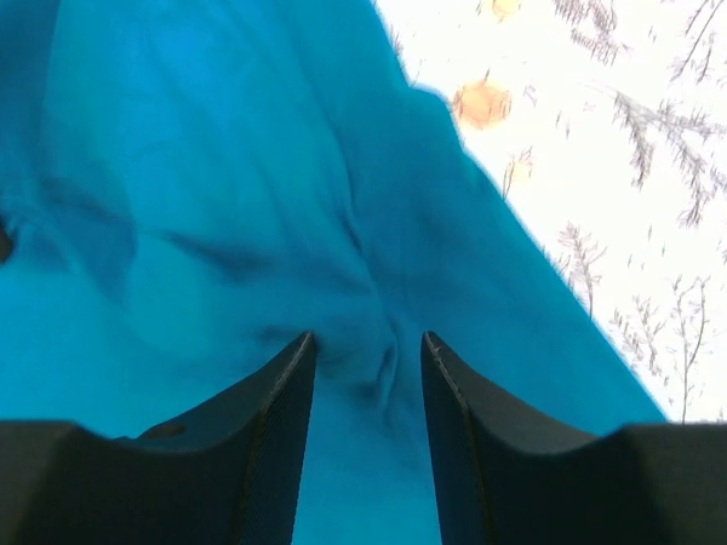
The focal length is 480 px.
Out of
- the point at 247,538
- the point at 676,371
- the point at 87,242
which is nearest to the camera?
the point at 247,538

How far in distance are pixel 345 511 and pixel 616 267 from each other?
143mm

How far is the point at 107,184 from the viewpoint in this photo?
0.193 m

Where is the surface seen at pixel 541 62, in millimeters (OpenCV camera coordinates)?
(66, -79, 177)

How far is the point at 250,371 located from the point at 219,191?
0.239ft

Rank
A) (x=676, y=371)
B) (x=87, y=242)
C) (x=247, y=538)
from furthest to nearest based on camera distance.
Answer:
(x=87, y=242) > (x=676, y=371) > (x=247, y=538)

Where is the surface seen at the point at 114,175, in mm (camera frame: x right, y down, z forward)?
(-100, -39, 193)

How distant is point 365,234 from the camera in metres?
0.181

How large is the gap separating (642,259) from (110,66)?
22.1 centimetres

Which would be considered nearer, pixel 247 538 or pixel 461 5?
pixel 247 538

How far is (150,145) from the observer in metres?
0.192

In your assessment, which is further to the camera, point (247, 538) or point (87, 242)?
point (87, 242)

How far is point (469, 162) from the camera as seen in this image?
6.99 inches

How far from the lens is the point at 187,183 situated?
190mm

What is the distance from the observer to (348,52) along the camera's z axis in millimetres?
176

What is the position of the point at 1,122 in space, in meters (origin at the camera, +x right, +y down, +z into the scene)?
(-0.153, -0.063, 0.202)

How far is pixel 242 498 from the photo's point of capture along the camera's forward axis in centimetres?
6.7

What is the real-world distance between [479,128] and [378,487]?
5.74 inches

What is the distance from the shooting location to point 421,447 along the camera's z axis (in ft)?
0.607

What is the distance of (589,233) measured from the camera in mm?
177

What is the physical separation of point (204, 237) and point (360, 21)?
0.330 ft

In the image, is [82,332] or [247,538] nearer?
[247,538]

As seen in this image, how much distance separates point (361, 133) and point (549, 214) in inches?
3.03
